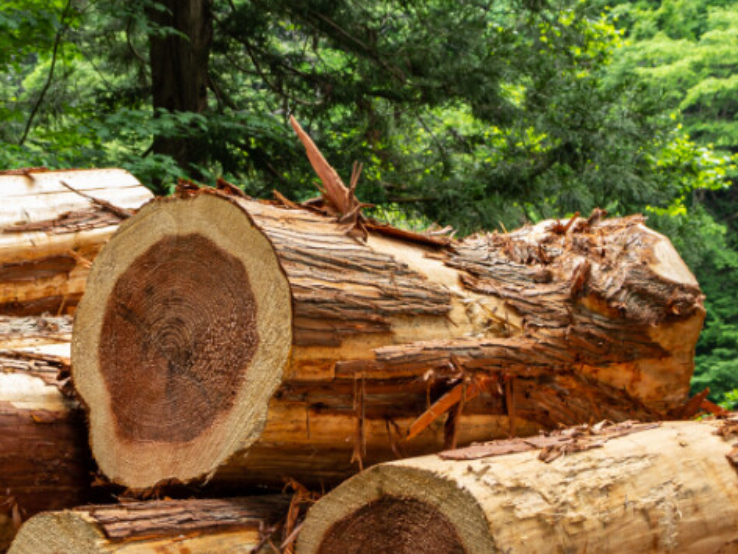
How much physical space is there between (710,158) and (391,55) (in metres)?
3.65

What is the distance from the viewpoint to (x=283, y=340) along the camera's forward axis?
7.98 feet

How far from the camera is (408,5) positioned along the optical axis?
364 inches

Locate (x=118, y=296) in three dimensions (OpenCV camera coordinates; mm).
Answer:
(-604, 48, 2623)

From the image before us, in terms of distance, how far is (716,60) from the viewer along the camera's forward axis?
21.8 meters

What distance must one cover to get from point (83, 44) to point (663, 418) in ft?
23.5

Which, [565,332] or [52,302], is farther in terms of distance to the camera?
[52,302]

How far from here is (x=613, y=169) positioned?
365 inches

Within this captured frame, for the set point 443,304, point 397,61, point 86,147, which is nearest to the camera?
point 443,304

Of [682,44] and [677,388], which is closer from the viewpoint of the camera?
[677,388]

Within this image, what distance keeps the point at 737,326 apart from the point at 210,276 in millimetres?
19985

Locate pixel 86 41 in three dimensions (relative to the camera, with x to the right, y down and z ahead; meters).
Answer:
(-2.47, -2.07, 9.42)

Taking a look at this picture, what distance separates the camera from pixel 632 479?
273cm

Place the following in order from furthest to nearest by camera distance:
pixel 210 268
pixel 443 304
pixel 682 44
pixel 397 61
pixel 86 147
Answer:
pixel 682 44
pixel 397 61
pixel 86 147
pixel 443 304
pixel 210 268

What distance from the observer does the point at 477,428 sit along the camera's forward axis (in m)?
3.05

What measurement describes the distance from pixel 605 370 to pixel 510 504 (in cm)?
128

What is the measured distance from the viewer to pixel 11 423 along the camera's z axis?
2.59 meters

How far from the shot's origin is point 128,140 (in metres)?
7.99

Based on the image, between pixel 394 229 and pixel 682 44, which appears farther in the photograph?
pixel 682 44

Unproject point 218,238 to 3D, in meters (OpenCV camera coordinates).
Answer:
(-0.35, -0.09, 2.51)

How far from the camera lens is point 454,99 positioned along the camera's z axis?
907cm

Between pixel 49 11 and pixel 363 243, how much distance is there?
5509 mm

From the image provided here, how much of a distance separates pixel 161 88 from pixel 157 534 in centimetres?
703
